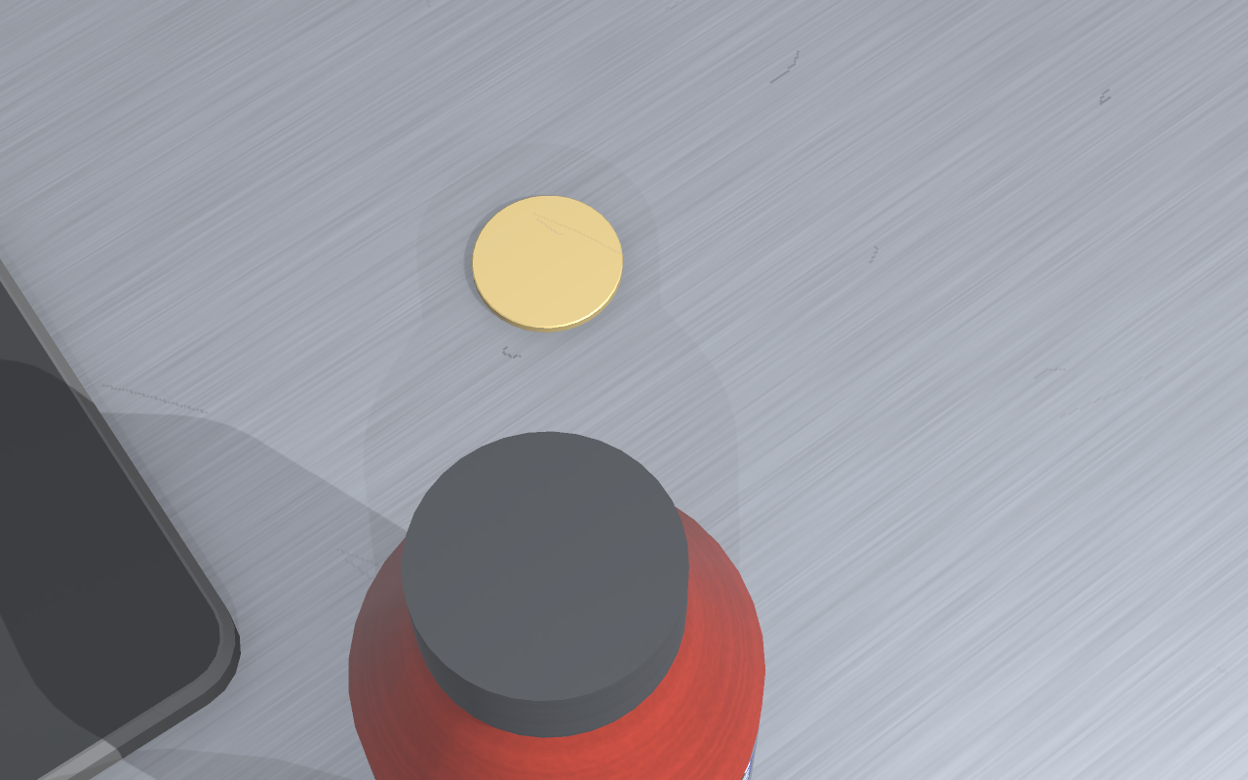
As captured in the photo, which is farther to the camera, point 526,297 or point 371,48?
point 371,48

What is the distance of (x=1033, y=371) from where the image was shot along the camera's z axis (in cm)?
35.9

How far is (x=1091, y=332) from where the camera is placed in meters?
0.36

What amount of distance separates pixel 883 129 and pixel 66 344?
0.469 feet

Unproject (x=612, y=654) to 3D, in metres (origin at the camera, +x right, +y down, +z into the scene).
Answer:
(-0.001, 0.027, 0.224)

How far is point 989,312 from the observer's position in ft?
1.19

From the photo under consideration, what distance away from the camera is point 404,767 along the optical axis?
249 millimetres

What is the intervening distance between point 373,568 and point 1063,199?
13.2 centimetres

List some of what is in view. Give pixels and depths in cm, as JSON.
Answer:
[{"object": "coin", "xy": [547, 263], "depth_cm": 36.6}]

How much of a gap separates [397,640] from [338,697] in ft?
0.31

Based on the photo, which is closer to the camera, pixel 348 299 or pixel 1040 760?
pixel 1040 760

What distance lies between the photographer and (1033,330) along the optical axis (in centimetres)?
36.2

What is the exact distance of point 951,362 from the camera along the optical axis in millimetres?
360

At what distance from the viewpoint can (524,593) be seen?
0.23 meters

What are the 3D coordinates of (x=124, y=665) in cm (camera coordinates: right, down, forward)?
(-7.5, 4.1, 33.0)

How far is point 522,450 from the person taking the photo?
0.23 metres

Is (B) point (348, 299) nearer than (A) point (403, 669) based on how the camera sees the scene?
No

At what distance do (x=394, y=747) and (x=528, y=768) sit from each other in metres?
0.02
